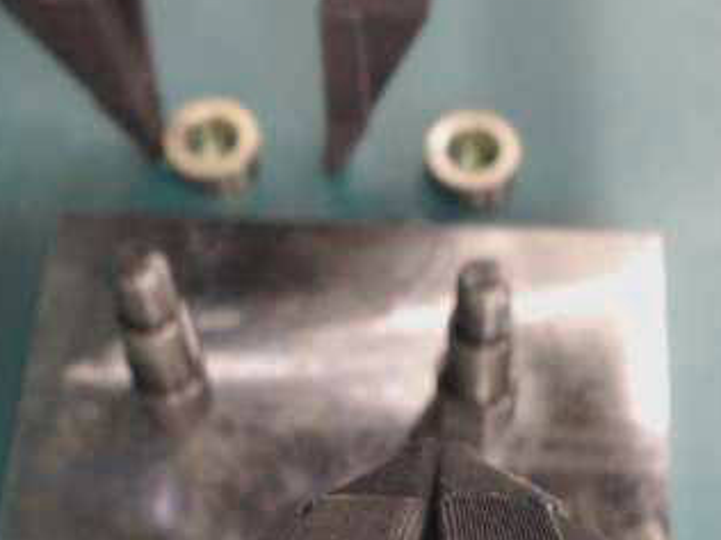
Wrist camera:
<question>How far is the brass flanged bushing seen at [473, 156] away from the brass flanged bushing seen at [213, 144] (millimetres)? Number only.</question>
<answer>71</answer>
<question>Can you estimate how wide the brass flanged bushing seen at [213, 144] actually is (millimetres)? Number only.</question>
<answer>26</answer>
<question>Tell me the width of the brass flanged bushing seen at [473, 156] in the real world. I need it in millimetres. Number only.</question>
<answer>26</answer>
